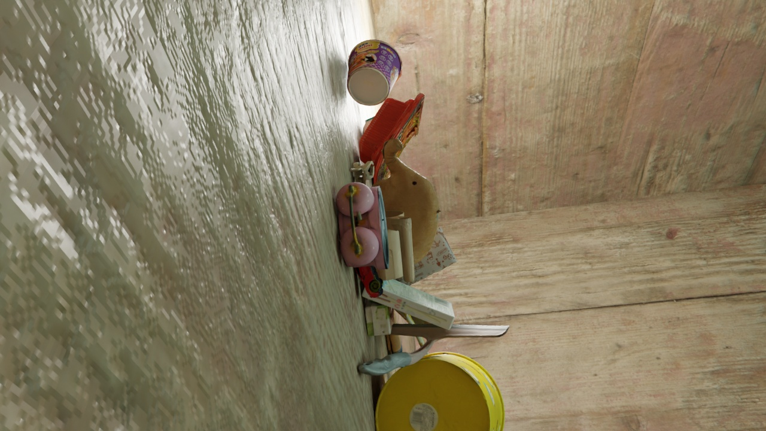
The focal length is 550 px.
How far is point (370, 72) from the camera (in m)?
1.026
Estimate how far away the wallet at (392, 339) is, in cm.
128.1
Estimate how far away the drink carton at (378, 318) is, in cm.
96.4
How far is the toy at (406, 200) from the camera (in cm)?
97.0
